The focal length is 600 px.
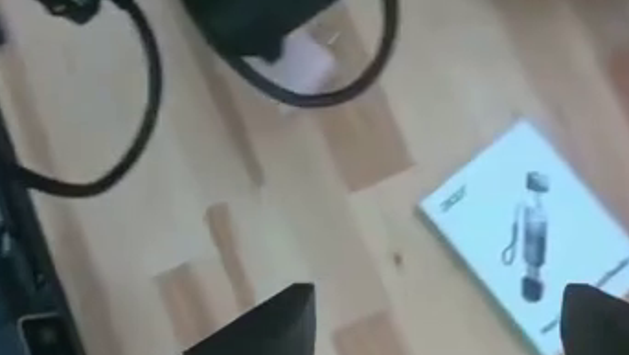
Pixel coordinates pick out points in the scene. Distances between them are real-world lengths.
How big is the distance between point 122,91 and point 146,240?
9.9cm

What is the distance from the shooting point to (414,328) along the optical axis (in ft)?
1.170

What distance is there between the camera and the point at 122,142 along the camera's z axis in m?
0.401

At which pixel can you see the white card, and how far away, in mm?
(534,238), 340 mm

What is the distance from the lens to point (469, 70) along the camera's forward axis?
37.8 centimetres

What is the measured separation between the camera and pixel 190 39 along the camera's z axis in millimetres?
407

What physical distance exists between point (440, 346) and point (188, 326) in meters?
0.155

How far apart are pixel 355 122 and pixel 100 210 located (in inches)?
6.75

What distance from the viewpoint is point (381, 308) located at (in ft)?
1.185

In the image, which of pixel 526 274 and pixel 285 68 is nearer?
pixel 526 274

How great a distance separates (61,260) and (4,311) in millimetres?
53

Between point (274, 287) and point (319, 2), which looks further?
point (274, 287)

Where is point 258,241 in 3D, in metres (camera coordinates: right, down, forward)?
(-0.034, 0.041, 0.378)

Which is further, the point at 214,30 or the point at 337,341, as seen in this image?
the point at 337,341

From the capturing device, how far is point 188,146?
395 mm

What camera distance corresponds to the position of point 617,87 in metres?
0.364

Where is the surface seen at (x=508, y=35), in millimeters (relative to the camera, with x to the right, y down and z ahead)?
(126, -92, 379)

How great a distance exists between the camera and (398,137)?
377 mm
